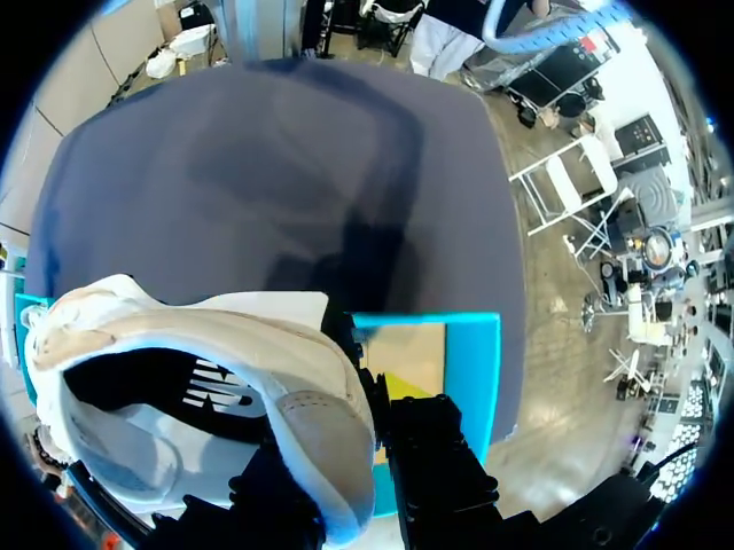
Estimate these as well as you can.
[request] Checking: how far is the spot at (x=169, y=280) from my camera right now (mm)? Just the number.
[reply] 321
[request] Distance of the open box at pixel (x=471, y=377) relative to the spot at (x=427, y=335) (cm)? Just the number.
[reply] 11.2
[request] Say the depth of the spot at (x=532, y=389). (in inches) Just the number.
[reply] 55.8
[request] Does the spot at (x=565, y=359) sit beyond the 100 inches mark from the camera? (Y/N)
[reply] N.
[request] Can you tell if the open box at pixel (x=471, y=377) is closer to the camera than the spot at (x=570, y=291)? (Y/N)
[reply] Y.
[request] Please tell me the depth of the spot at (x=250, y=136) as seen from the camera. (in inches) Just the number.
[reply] 14.8
